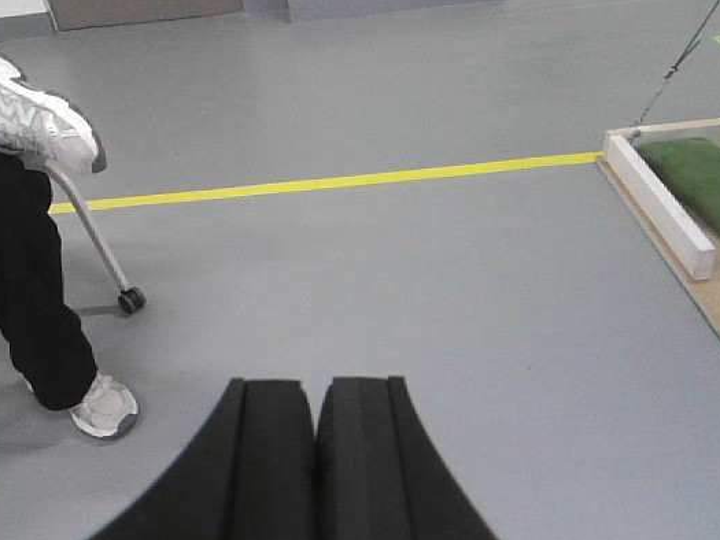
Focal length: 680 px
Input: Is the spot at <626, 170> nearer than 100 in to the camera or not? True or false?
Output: True
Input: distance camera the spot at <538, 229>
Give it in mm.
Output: 1672
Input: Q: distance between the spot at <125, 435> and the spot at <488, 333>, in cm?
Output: 73.8
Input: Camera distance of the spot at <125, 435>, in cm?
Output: 126.4
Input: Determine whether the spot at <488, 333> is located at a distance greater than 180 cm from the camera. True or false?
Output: False
